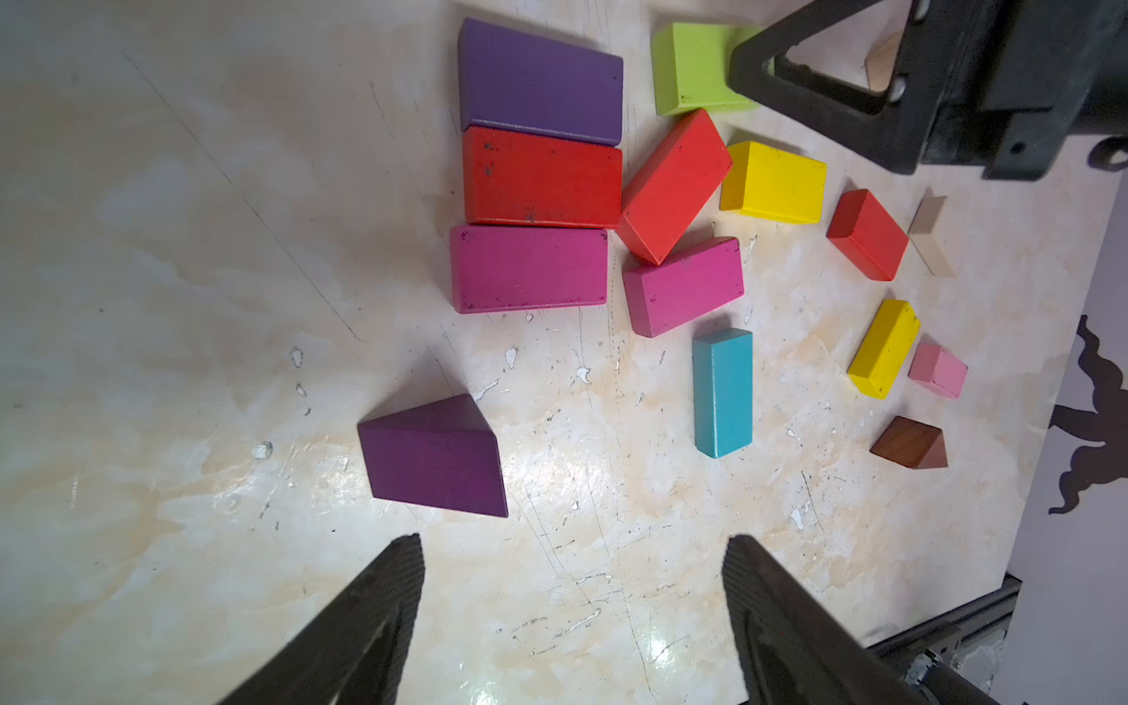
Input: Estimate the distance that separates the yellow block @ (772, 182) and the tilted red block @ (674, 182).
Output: 2.5 inches
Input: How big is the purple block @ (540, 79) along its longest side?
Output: 2.5 inches
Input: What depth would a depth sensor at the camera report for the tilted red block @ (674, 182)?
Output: 6.7 inches
